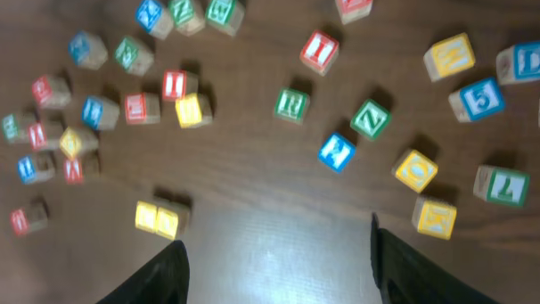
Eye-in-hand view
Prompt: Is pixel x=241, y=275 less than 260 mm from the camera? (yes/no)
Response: No.

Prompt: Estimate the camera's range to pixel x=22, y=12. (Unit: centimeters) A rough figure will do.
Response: 44 cm.

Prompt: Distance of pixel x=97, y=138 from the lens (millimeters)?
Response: 418 mm.

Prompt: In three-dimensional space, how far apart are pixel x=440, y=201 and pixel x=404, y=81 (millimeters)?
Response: 134 mm.

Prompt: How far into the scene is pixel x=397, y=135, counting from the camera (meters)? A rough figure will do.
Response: 0.31 m.

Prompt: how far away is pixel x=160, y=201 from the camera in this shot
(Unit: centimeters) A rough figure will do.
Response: 40 cm.

